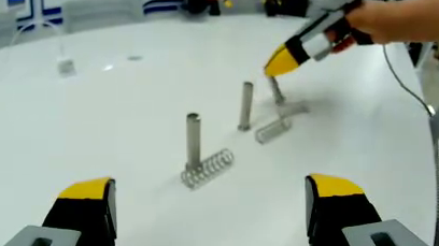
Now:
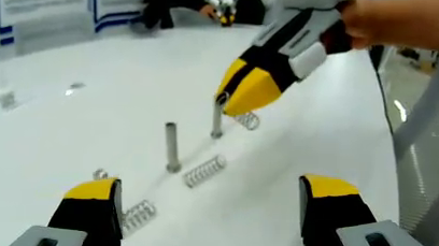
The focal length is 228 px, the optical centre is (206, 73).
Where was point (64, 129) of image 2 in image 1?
[128, 94]
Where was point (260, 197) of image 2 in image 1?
[319, 156]
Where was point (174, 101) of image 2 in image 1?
[233, 75]
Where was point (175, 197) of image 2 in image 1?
[245, 152]
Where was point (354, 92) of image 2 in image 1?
[394, 82]
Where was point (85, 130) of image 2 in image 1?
[150, 95]
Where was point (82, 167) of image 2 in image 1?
[151, 125]
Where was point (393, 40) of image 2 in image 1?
moved
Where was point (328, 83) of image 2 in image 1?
[371, 72]
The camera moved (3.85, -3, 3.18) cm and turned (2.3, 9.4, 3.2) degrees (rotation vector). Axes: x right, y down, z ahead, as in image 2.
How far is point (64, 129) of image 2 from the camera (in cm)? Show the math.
In image 1: (128, 94)
Lens distortion: too large to triangulate
Depth ~ 29.3 cm
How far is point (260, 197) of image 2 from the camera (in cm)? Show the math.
In image 1: (319, 156)
Lens distortion: too large to triangulate
Depth ~ 20.0 cm
